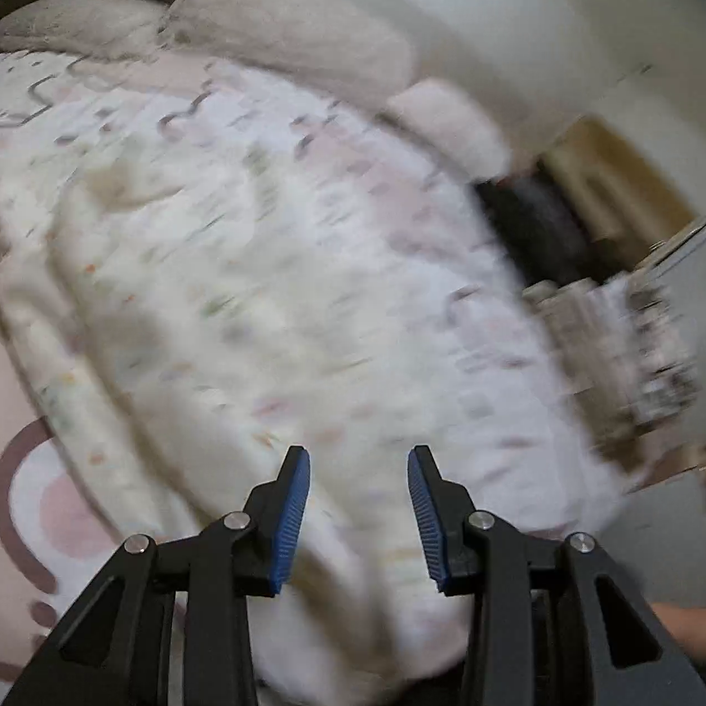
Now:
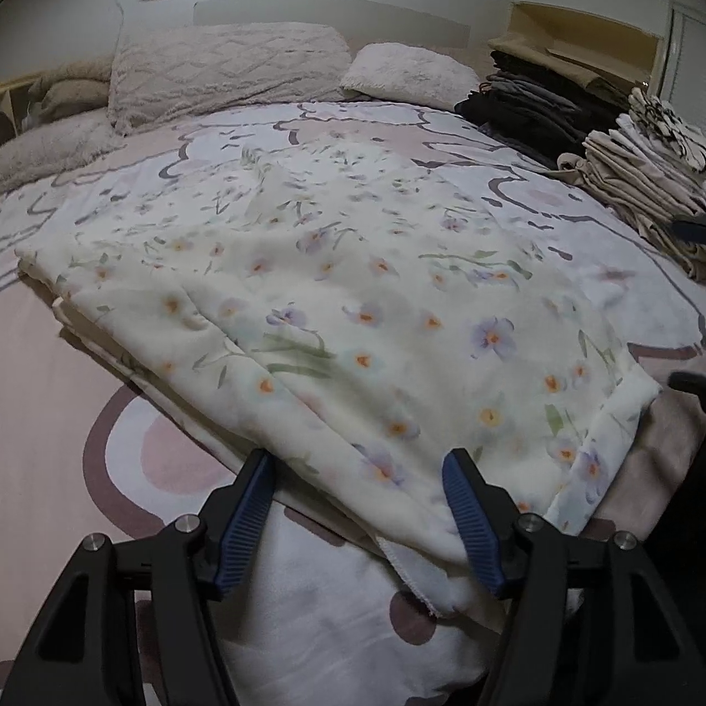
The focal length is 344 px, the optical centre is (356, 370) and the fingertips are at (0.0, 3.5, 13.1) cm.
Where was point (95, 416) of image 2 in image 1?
[6, 442]
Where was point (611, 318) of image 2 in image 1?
[489, 492]
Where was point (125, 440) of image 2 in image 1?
[30, 481]
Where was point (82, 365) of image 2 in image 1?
[0, 370]
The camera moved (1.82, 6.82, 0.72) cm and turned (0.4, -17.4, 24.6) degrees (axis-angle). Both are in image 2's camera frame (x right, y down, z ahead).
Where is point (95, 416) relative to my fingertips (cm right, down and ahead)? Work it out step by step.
In image 1: (6, 442)
Lens distortion: too large to triangulate
Depth by eye ≈ 11.8 cm
Right of the camera ≈ -11.5 cm
Down from the camera ≈ 2.0 cm
From the fingertips = (right, down, depth) - fingertips = (-11.5, 2.0, 11.8) - (0.0, 3.5, 13.1) = (-11.5, -1.5, -1.3) cm
If I closed now, would that point be between the fingertips? no
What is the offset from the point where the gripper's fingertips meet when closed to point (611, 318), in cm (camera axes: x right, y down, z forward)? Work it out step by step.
In image 1: (489, 492)
Lens distortion: too large to triangulate
Depth by eye ≈ 19.2 cm
Right of the camera ≈ 18.2 cm
Down from the camera ≈ -3.7 cm
From the fingertips = (right, down, depth) - fingertips = (18.2, -3.7, 19.2) - (0.0, 3.5, 13.1) = (18.2, -7.2, 6.1) cm
If I closed now, would that point be between the fingertips? no
